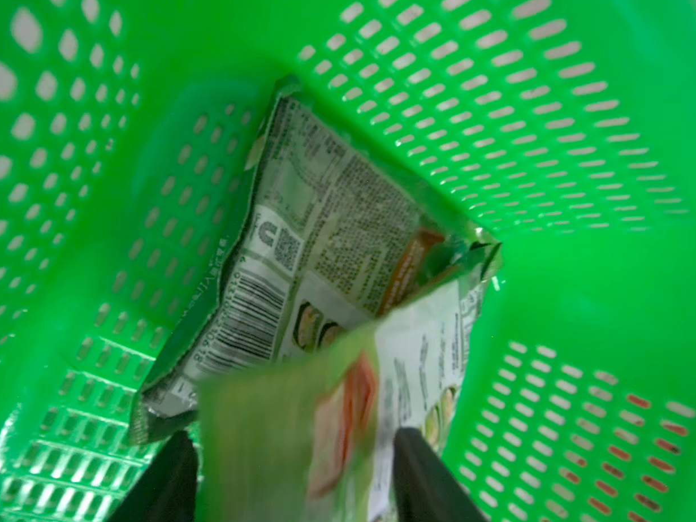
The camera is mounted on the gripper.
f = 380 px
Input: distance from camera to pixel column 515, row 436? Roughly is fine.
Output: approx. 22 centimeters
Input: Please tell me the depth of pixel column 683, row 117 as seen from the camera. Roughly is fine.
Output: approx. 12 centimeters
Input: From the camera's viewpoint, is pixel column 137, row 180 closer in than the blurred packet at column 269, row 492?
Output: no
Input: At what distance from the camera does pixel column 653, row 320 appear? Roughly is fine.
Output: approx. 19 centimeters
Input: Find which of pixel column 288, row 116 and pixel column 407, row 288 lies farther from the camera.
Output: pixel column 407, row 288
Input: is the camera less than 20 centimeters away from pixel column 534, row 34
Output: yes
